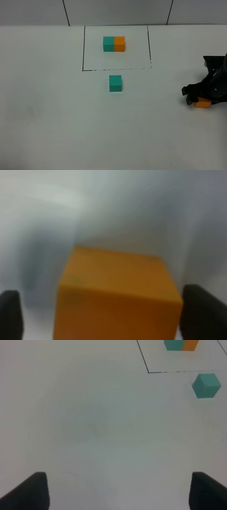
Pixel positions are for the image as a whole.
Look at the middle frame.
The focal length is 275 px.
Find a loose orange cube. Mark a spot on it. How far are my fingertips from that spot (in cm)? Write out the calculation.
Where the fingertips would meet: at (94, 300), depth ~ 12.0 cm
Loose orange cube: at (117, 297), depth ~ 9.2 cm
Ahead = object depth - fingertip depth = 9.2 - 12.0 = -2.8 cm
Right of the fingertips ~ 0.7 cm
Down from the fingertips ~ -0.8 cm
Total distance = sqrt(ahead**2 + right**2 + down**2) = sqrt((-2.8)**2 + 0.7**2 + (-0.8)**2) = 3.0 cm
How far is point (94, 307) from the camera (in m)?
0.094
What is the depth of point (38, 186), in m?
0.118
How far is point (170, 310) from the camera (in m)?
0.092
